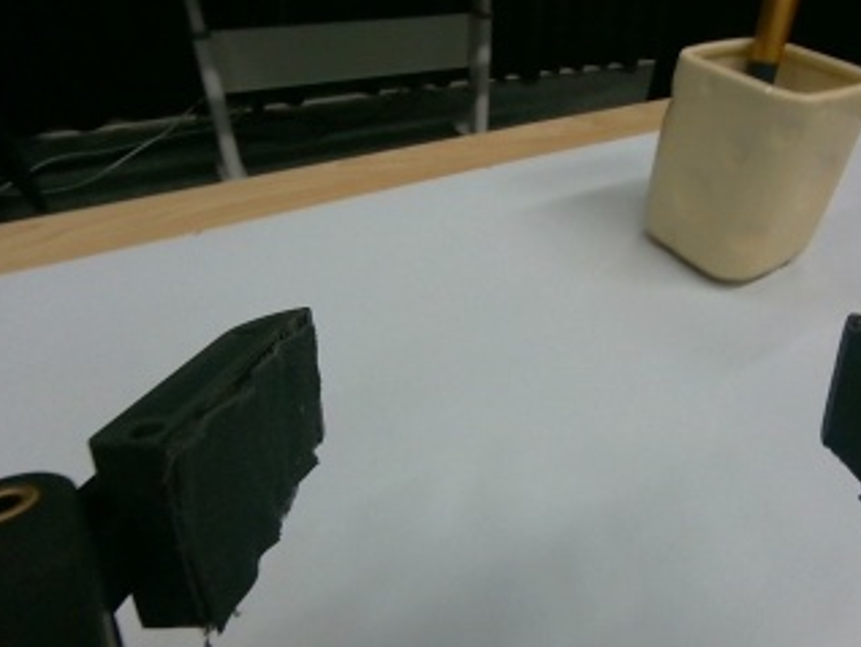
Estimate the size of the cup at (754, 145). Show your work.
Real size: about 14.0 cm
Edges: (711, 277), (788, 45)
Size in pixels = sqrt((788 - 711)^2 + (277 - 45)^2) = 244 px
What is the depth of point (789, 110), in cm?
27.0
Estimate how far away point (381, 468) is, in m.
0.23
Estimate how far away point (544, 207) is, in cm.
39.3
